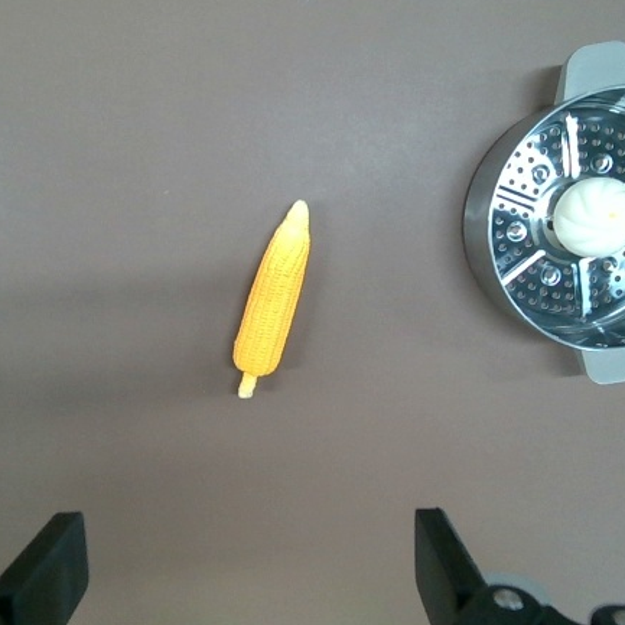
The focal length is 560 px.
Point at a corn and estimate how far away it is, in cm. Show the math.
Pixel: (264, 324)
Edges: (244, 397), (301, 201)
Apparent size = √((301 - 244)² + (397 - 201)²) = 204 px
Actual size ≈ 21.2 cm
Depth = focal length · actual size / apparent size = 560 · 21.2 / 204 = 58.2 cm
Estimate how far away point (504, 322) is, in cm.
59.7
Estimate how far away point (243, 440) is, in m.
0.626
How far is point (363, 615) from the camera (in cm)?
67.0
